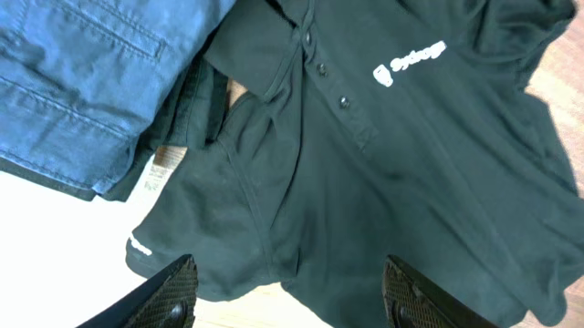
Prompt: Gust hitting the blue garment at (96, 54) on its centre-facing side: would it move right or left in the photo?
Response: Left

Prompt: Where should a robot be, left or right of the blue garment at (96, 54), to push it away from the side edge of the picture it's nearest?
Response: Left

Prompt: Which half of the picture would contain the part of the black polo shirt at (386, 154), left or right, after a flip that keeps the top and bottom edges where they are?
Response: Left

